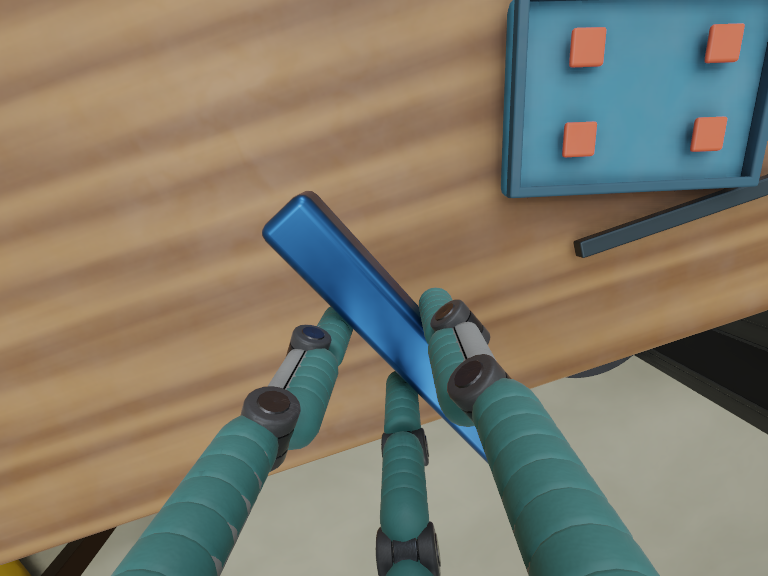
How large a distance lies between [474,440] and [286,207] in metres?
0.14

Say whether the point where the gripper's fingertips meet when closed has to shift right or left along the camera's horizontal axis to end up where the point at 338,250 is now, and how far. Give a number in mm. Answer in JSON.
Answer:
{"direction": "left", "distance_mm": 22}

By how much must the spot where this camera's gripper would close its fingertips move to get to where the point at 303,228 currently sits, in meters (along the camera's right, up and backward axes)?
(-0.035, 0.051, 0.025)

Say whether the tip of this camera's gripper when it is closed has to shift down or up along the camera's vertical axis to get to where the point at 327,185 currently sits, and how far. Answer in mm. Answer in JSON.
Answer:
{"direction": "up", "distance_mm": 111}

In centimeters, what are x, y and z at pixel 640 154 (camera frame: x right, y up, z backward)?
(20.1, 10.5, -28.1)

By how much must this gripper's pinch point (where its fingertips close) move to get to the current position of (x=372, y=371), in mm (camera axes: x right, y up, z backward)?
(-14, -50, -170)

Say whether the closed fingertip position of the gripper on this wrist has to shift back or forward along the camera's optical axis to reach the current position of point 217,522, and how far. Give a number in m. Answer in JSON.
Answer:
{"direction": "back", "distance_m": 0.099}

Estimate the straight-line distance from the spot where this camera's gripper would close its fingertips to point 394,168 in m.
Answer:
0.18

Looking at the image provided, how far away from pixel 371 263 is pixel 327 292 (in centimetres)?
2.2

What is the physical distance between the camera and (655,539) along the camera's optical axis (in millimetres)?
1552

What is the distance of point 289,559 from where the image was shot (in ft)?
4.80

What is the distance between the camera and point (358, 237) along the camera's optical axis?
302 mm

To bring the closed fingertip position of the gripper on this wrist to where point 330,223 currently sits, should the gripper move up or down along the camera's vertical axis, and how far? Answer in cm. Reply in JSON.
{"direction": "up", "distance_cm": 5.3}

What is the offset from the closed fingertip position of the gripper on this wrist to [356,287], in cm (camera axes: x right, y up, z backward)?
(-1.5, 2.8, 1.7)

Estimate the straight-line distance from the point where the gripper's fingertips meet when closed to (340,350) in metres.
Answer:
0.03

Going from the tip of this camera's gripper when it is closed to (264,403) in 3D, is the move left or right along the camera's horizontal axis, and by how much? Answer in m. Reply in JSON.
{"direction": "left", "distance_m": 0.034}

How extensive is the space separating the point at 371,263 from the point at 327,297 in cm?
2.3

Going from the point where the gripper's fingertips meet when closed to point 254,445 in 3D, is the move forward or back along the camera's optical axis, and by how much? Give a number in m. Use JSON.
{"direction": "back", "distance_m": 0.082}

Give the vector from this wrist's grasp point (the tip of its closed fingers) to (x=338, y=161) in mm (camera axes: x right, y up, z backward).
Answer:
(-40, 129, -121)

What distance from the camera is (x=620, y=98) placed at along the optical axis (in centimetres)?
26.9
